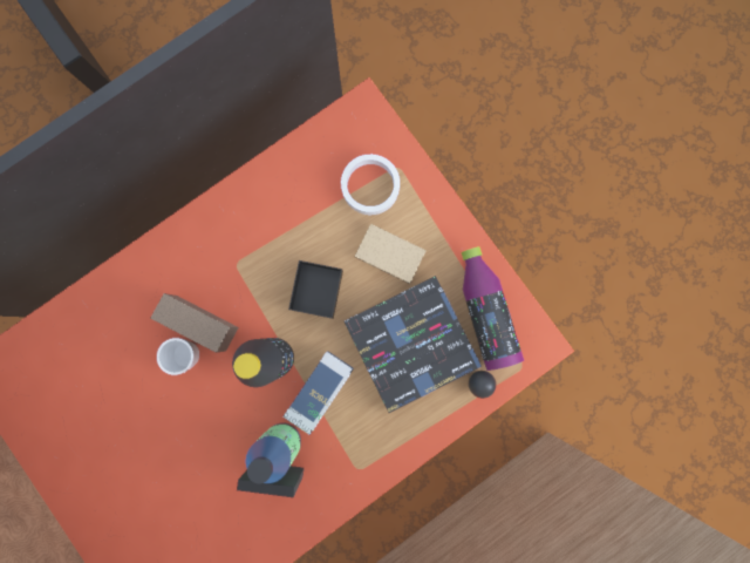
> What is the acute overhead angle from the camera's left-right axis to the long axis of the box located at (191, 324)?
~27 deg
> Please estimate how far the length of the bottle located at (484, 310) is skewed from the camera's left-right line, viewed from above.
~74 deg
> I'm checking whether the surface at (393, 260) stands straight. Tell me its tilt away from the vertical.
~90 deg
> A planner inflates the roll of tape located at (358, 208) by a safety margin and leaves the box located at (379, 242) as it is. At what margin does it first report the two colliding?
~1.7 cm
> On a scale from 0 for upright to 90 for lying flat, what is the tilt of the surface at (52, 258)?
~0 deg
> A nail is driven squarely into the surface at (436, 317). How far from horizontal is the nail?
~90 deg
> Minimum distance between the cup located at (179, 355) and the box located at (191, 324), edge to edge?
~0.7 cm
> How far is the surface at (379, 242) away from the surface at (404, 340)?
~16.0 cm
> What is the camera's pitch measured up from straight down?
~5 deg
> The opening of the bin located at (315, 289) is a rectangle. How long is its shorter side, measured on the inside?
~6.5 cm
